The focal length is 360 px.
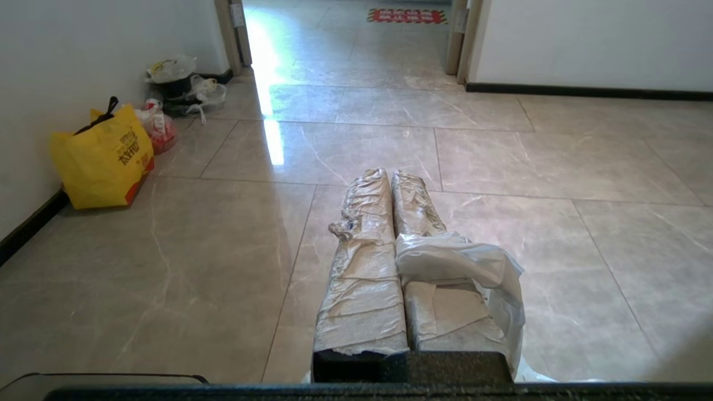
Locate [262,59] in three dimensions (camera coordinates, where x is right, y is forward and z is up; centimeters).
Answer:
(-56.1, 211.4, 84.8)

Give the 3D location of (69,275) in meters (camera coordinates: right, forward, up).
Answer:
(-0.754, 0.933, -0.190)

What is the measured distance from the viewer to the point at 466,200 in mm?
1157

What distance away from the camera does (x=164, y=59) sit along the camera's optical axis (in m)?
1.604

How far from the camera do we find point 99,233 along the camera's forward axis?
1.048 meters

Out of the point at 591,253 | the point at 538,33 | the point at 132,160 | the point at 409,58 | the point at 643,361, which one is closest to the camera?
the point at 643,361

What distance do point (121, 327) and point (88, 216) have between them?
46.9 cm

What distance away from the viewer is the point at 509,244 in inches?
40.03

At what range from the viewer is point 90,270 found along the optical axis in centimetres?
94.6

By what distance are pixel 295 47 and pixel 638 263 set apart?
2.092 metres

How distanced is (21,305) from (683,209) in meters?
1.892

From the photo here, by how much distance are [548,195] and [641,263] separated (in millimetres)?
321

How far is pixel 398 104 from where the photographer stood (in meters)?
1.669

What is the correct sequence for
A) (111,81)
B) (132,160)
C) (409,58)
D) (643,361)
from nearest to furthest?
(643,361)
(132,160)
(111,81)
(409,58)

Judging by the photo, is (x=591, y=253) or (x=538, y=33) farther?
(x=538, y=33)

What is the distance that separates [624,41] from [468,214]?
3.951 ft

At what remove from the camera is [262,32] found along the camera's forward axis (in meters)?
2.547

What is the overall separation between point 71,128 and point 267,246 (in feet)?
2.591

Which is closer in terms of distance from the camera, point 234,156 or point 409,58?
point 234,156

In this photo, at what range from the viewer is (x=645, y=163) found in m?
1.318

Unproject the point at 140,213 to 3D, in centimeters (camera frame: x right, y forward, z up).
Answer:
(-67.4, 111.0, -3.2)

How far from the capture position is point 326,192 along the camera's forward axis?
3.889 feet

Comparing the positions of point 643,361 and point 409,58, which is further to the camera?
point 409,58
